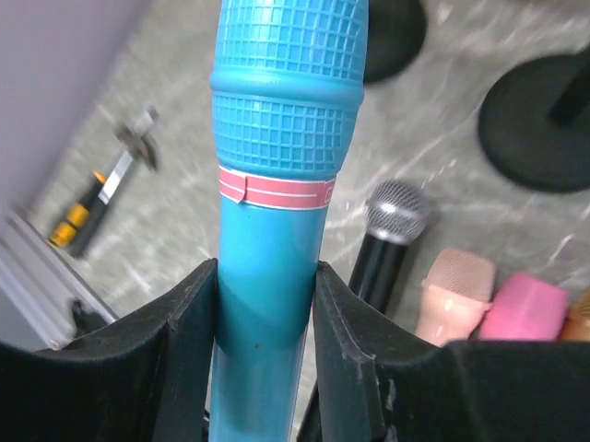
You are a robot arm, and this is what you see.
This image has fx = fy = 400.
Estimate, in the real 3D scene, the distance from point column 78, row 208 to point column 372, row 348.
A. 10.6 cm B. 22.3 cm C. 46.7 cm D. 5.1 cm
C
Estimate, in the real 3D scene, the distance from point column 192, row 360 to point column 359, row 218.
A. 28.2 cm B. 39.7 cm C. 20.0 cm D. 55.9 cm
A
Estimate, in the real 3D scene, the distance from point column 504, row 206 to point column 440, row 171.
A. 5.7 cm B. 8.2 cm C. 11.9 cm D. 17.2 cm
A
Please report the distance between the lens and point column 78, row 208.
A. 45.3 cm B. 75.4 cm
A
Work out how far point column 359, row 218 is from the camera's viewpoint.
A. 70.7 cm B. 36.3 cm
B
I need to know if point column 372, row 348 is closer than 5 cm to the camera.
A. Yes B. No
B
